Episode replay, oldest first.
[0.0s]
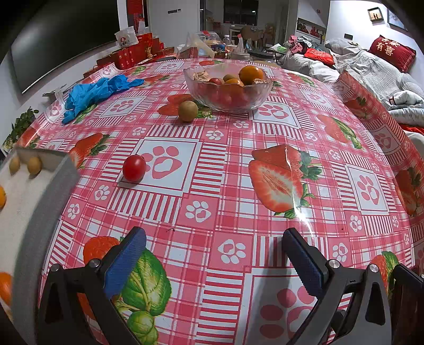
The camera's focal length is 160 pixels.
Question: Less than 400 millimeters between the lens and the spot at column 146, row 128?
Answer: yes

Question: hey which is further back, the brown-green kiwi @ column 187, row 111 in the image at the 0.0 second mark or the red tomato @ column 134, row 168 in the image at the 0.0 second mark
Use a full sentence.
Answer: Measured from the camera, the farther of the brown-green kiwi @ column 187, row 111 in the image at the 0.0 second mark and the red tomato @ column 134, row 168 in the image at the 0.0 second mark is the brown-green kiwi.

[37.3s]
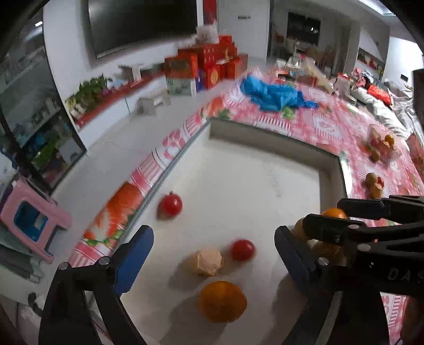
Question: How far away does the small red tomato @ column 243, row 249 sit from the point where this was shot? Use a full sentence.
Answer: Looking through the camera, the small red tomato @ column 243, row 249 is about 136 millimeters away.

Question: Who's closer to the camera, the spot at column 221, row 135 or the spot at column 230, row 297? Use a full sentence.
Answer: Weighing the spot at column 221, row 135 against the spot at column 230, row 297 for camera distance, the nearer is the spot at column 230, row 297.

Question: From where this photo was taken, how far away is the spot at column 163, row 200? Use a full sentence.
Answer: From the viewpoint of this photo, the spot at column 163, row 200 is 163 millimeters away.

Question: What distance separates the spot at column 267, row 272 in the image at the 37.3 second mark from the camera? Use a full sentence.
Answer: Looking through the camera, the spot at column 267, row 272 in the image at the 37.3 second mark is about 134 millimeters away.

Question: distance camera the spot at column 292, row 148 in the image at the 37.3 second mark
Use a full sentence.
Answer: The photo places the spot at column 292, row 148 in the image at the 37.3 second mark at a depth of 218 millimeters.

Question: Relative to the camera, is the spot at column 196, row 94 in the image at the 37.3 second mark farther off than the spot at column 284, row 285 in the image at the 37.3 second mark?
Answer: yes

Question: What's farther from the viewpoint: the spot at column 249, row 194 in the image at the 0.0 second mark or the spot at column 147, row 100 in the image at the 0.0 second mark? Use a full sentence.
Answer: In terms of distance to the camera, between the spot at column 249, row 194 in the image at the 0.0 second mark and the spot at column 147, row 100 in the image at the 0.0 second mark the larger belongs to the spot at column 147, row 100 in the image at the 0.0 second mark.

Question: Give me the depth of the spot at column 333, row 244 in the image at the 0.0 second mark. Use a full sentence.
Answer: From where the picture was taken, the spot at column 333, row 244 in the image at the 0.0 second mark is about 104 millimeters away.

